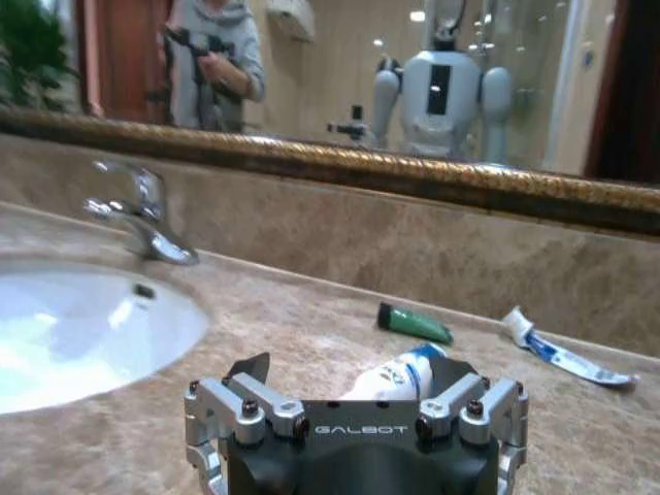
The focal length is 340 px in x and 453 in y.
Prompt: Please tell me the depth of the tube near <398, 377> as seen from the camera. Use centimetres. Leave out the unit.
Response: 29

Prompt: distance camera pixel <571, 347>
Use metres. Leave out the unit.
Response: 0.48

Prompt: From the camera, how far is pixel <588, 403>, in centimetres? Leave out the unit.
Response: 36

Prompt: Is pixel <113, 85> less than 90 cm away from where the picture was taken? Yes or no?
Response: no

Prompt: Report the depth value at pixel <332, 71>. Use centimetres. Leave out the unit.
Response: 286

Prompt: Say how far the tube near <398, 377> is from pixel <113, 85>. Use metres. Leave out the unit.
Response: 2.52

